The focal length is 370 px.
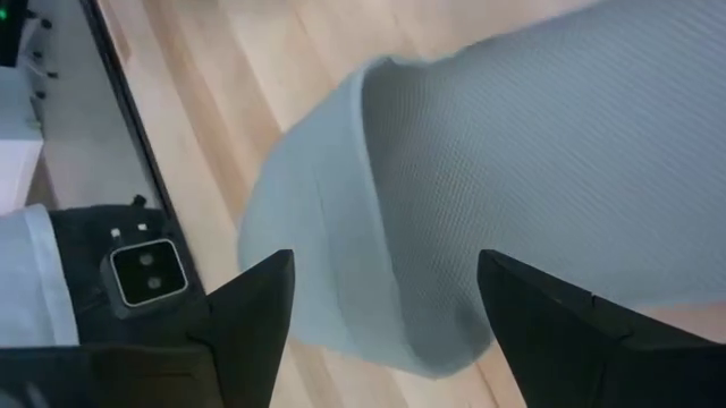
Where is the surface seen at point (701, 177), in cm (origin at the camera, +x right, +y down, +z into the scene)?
(8.7, -0.6, 9.4)

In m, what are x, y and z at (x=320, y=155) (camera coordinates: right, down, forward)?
(-0.013, -0.014, 0.117)

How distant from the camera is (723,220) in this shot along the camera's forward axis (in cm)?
9.2

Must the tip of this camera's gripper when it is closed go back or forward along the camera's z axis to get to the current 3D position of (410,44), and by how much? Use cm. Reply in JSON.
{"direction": "forward", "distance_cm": 4.8}

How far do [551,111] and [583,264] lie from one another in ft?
0.15

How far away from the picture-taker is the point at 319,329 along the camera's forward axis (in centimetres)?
13.6

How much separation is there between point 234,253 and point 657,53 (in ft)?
0.78

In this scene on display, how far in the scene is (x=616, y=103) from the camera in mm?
101

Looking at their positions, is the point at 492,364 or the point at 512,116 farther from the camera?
the point at 492,364

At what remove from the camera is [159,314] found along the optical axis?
0.866ft

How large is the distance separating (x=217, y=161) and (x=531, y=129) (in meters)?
0.21

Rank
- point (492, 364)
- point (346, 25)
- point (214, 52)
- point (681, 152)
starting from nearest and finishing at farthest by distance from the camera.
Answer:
point (681, 152) → point (492, 364) → point (346, 25) → point (214, 52)

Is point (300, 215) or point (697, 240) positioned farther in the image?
point (300, 215)

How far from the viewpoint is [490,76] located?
0.382ft

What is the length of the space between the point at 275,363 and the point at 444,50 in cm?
12.9

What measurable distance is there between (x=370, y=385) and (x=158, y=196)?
0.770 ft

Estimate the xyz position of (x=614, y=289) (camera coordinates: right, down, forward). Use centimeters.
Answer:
(7.4, 2.6, 10.6)

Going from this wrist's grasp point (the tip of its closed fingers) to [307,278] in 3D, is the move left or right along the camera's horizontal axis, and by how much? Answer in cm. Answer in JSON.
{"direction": "left", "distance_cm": 3.0}

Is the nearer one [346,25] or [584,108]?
[584,108]

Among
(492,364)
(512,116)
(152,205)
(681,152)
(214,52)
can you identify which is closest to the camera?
(681,152)

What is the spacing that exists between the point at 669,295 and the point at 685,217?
0.02 metres

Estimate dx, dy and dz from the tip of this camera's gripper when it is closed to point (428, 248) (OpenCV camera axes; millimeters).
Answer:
(12, -2, 17)

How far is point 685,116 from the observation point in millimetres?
93

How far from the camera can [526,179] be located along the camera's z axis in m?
0.12

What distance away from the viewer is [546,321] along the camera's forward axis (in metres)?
0.08

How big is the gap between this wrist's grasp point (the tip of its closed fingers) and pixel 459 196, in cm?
3.4

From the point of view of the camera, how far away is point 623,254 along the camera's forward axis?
10.5cm
